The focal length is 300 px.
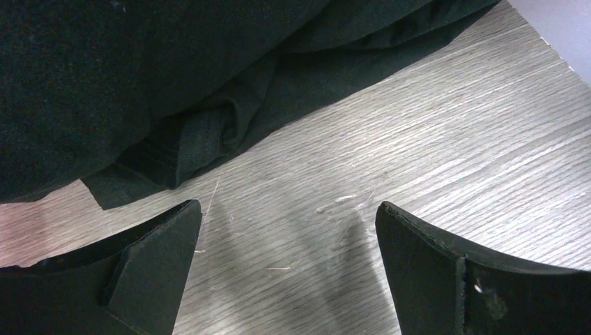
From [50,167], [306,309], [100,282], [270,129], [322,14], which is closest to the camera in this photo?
[100,282]

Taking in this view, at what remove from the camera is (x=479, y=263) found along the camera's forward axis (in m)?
0.07

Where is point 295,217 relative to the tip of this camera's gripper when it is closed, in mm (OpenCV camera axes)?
(5, 9, 29)

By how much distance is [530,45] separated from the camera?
0.725 feet

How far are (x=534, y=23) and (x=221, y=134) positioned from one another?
25.0 centimetres

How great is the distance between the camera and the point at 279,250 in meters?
0.17

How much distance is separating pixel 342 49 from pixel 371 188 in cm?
9.7

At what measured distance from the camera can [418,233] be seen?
0.10 meters

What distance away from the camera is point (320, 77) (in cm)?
20.1

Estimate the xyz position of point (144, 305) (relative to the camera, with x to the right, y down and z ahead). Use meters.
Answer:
(-0.047, 0.043, 0.095)

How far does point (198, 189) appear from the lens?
0.610 ft

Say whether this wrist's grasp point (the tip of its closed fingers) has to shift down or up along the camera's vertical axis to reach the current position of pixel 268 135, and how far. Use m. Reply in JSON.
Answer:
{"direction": "up", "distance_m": 0.041}

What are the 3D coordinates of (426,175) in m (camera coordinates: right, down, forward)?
(0.084, 0.003, 0.186)

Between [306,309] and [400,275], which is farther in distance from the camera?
[306,309]

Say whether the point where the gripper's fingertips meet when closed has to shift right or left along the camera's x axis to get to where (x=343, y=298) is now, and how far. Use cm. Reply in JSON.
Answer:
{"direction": "right", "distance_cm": 3.1}

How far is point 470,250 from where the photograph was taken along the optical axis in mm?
85

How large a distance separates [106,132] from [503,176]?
0.21 m

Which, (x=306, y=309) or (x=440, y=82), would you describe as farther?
(x=440, y=82)

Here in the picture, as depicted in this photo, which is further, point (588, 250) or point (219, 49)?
point (588, 250)

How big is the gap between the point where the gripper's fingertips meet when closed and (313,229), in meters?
0.03

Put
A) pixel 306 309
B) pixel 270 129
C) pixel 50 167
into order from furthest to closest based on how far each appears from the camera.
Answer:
pixel 270 129 > pixel 306 309 > pixel 50 167

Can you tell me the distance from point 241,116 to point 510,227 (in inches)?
6.57

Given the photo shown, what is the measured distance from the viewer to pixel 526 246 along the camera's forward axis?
16.9 cm

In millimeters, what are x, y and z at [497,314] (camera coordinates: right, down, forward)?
(43, 30, 62)

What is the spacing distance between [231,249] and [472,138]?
6.57 inches

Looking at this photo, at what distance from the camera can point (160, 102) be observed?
12.0 centimetres

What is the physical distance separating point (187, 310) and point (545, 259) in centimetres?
19.9
